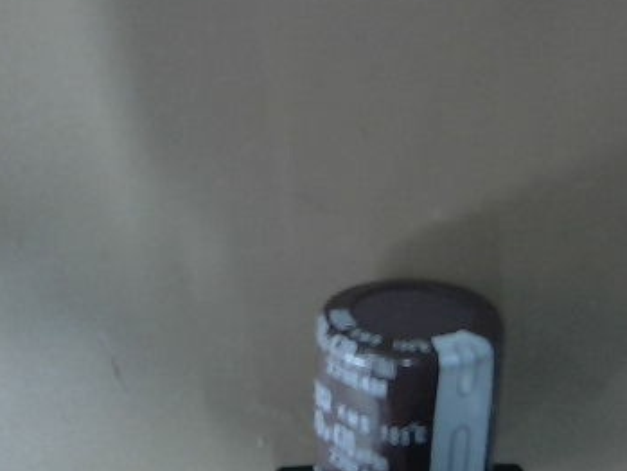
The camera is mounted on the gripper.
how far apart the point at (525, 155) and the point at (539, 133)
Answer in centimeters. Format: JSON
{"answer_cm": 0.4}
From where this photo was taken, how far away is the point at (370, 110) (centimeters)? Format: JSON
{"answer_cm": 13.7}
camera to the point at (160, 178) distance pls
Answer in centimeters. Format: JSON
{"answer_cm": 14.2}
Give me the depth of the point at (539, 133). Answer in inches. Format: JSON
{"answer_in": 5.5}
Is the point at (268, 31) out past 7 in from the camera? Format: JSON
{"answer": false}
